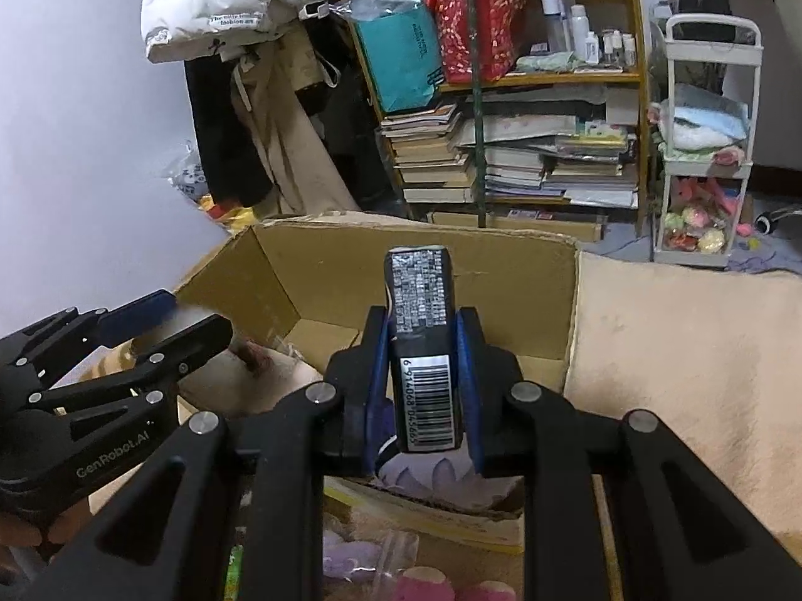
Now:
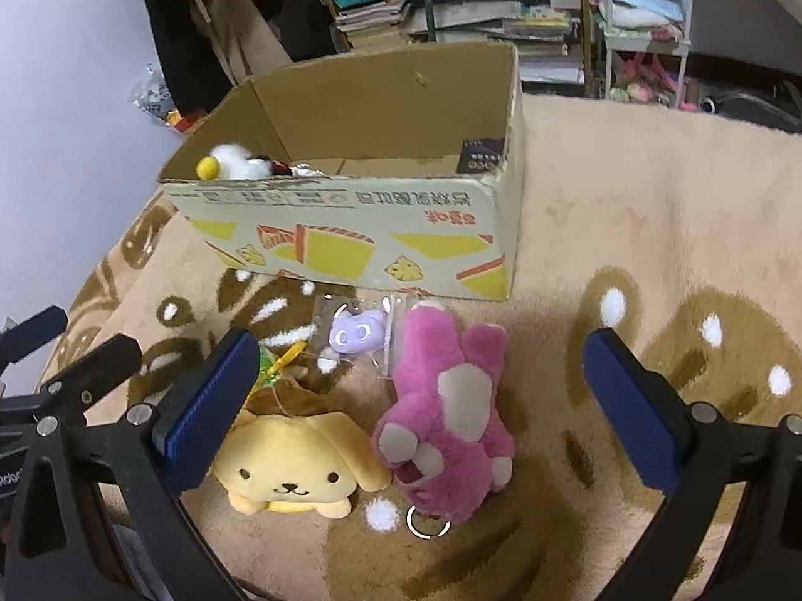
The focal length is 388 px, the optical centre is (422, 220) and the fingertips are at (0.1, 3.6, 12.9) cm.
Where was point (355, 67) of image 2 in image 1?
[379, 238]
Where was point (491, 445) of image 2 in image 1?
out of view
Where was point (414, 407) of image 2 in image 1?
out of view
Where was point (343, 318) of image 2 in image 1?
[331, 543]
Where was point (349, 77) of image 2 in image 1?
[369, 247]
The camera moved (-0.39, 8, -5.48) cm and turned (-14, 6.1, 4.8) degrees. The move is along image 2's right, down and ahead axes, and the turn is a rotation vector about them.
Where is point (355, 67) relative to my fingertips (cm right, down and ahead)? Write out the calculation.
Same point in image 1: (379, 238)
Lens distortion: too large to triangulate
Depth by eye ~ 29.3 cm
Right of the camera ~ -5.4 cm
Down from the camera ~ -12.3 cm
From the fingertips = (right, down, depth) - fingertips = (-5.4, -12.3, 29.3) - (0.1, 3.6, 12.9) = (-5.5, -15.9, 16.4) cm
Between the fingers? no
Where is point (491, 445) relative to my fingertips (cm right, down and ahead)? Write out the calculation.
Same point in image 1: out of view, so can't triangulate
Depth by eye ~ 17.4 cm
Right of the camera ~ 3.6 cm
Down from the camera ~ 11.7 cm
From the fingertips = (right, down, depth) - fingertips = (3.6, 11.7, 17.4) - (0.1, 3.6, 12.9) = (3.5, 8.1, 4.5) cm
Between the fingers? no
